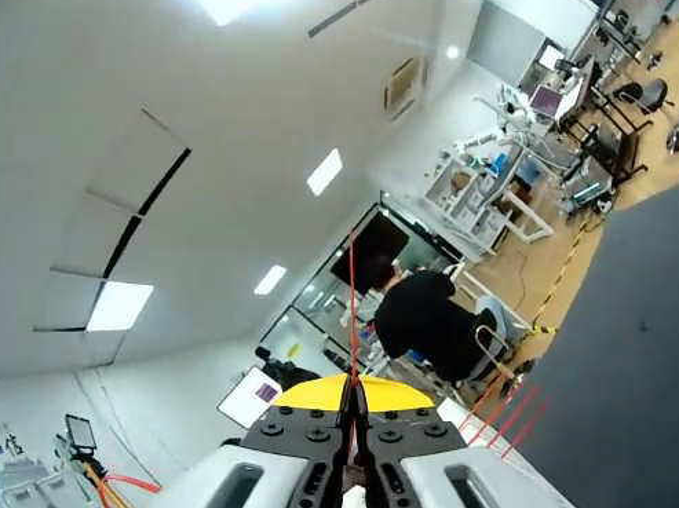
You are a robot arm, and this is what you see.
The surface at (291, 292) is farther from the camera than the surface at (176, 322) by ten feet.
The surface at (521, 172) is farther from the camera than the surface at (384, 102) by two feet.
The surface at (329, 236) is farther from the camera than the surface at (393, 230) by twelve feet.
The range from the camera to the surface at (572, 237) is six feet.
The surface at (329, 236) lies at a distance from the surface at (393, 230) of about twelve feet.
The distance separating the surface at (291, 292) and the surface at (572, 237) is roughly seventeen feet.
